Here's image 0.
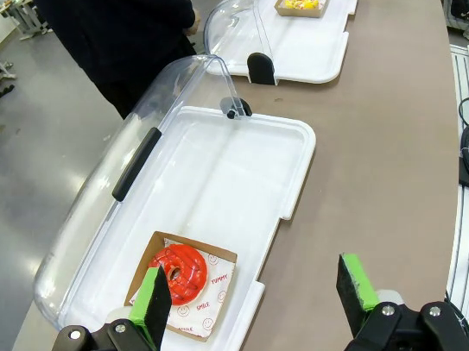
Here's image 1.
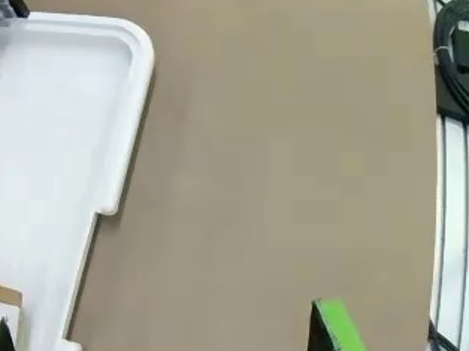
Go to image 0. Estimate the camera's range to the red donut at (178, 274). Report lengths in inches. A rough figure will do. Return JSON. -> {"answer_in": 17}
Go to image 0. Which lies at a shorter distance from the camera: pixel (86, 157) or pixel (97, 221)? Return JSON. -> {"answer": "pixel (97, 221)"}
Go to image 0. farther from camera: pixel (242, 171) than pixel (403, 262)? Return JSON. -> {"answer": true}
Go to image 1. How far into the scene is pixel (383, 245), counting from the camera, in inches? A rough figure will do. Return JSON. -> {"answer_in": 16}
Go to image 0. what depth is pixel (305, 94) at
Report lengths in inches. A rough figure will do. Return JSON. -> {"answer_in": 23}
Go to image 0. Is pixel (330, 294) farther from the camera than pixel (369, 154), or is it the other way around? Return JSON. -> {"answer": "pixel (369, 154)"}
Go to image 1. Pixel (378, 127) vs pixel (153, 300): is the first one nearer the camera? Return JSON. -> {"answer": false}
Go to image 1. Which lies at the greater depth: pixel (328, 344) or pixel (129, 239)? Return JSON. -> {"answer": "pixel (129, 239)"}
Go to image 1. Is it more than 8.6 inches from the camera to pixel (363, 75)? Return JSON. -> {"answer": true}
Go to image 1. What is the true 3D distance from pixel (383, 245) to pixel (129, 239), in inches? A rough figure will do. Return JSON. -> {"answer_in": 8}
